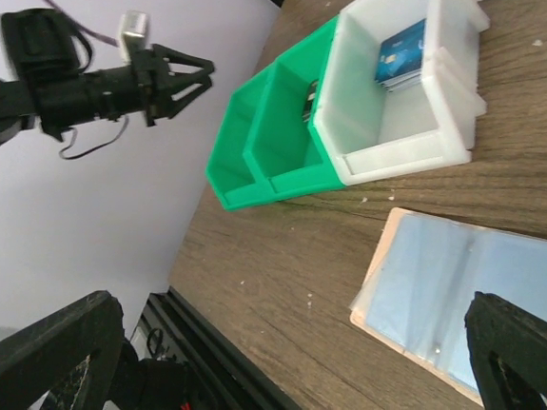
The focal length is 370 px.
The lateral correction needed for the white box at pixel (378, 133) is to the right.
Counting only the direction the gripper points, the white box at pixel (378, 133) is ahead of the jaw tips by 29.1 cm.
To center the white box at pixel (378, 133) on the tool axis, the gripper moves 8.6 cm right and 4.4 cm down.
